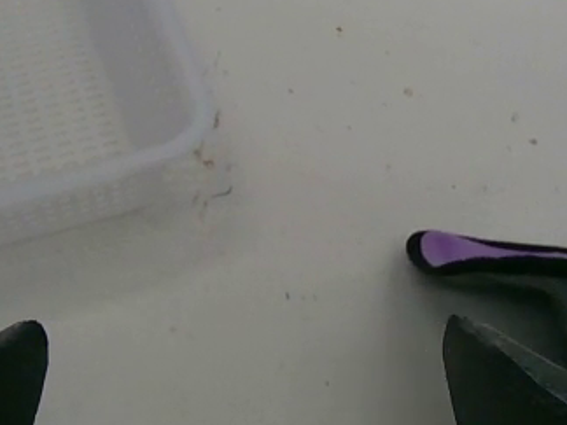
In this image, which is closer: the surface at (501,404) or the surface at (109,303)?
the surface at (501,404)
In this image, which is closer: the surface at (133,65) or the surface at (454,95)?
the surface at (133,65)
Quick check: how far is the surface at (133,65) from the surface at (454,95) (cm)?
about 26.2 cm
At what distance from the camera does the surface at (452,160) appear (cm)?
about 52.9 cm
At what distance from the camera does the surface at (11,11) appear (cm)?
about 55.9 cm
